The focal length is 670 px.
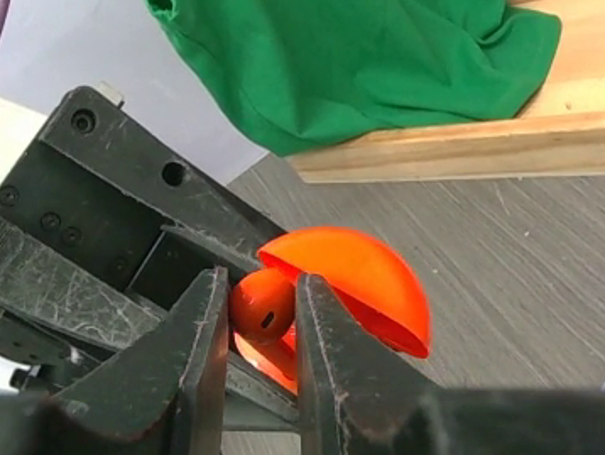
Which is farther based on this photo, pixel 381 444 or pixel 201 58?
pixel 201 58

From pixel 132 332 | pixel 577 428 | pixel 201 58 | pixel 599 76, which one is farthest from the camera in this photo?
pixel 599 76

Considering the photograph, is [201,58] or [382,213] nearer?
[201,58]

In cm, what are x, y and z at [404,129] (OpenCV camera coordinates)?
(8.6, -8.3, 56.7)

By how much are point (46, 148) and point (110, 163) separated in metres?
0.024

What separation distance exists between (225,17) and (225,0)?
13 millimetres

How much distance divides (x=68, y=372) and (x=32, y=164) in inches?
10.24

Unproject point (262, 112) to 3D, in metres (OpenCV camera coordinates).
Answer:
(-0.033, -0.096, 0.550)

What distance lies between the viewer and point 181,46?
0.500m

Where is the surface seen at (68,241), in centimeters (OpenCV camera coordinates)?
(-7.5, 0.4, 20.9)

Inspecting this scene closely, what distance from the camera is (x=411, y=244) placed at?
548 millimetres

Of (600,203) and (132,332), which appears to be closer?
(132,332)

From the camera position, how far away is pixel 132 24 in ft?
2.130

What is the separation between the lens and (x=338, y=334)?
104 millimetres

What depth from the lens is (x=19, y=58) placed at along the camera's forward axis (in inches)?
24.70

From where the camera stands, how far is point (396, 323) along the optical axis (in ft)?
0.478

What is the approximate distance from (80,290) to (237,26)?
368 mm

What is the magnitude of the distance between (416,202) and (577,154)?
5.32 inches

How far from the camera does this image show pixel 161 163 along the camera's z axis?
0.651 ft

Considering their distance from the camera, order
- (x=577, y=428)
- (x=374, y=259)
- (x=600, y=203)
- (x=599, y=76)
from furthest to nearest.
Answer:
(x=599, y=76)
(x=600, y=203)
(x=374, y=259)
(x=577, y=428)

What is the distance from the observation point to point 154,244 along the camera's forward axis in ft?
0.720

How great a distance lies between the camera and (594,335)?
1.407 feet
